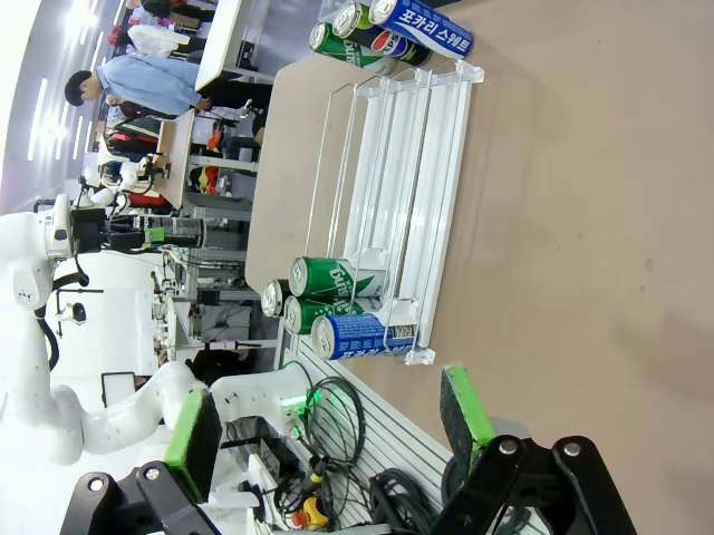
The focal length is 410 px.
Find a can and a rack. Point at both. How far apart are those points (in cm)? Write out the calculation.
Can: pixel (340, 337), depth ≈ 44.9 cm
Rack: pixel (397, 172), depth ≈ 56.7 cm
Gap across the image ≈ 23.0 cm
Depth gap = 56.7 − 44.9 = 11.8 cm
Straight-line distance = √(gap across the image² + depth gap²) = √(23.0² + 11.8²) = 25.9 cm
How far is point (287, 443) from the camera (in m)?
1.179
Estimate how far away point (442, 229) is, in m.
0.495
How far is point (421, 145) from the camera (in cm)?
53.1
